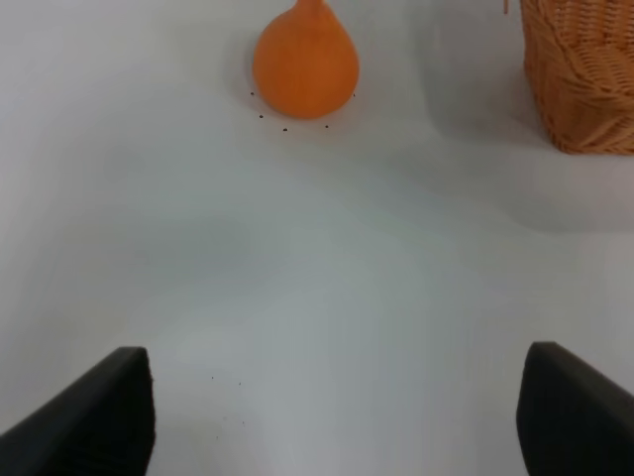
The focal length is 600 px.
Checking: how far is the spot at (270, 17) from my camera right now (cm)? 54.0cm.
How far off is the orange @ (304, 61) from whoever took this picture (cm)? 43.9cm.
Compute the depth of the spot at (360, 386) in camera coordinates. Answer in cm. 37.1cm.
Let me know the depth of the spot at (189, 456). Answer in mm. 344mm.
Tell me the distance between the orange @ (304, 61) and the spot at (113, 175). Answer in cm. 16.2cm.
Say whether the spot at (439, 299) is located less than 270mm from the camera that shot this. No.
